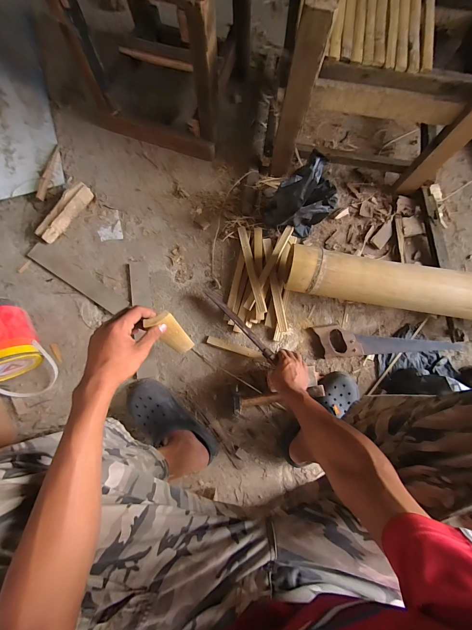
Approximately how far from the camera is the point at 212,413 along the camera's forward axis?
2.477 ft

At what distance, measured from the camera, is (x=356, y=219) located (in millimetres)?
840

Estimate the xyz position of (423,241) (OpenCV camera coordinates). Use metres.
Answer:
(0.560, -0.218, 0.816)

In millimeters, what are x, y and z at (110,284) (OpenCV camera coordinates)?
(-364, -89, 792)

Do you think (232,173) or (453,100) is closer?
(453,100)

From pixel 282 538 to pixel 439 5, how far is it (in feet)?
3.738

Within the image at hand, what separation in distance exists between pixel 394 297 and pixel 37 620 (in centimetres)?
79.6

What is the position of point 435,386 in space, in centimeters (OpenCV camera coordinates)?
(50.0, 17.8, 68.6)

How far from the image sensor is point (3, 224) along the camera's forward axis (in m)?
0.820

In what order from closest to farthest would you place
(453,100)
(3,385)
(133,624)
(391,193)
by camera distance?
(133,624), (453,100), (3,385), (391,193)

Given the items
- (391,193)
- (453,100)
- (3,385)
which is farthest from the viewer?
(391,193)

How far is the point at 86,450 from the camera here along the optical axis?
32.9cm

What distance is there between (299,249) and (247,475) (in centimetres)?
60.3

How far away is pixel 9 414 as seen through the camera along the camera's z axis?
27.22 inches

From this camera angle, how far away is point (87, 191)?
819 millimetres

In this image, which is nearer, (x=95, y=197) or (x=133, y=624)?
(x=133, y=624)

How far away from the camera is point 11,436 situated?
681mm

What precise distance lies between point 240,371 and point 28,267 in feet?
2.230

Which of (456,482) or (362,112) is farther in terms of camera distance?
(362,112)

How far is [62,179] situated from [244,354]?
2.562 feet

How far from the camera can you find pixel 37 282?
779mm

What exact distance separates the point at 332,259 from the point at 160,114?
814 millimetres

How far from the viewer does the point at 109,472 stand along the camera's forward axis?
40.1cm
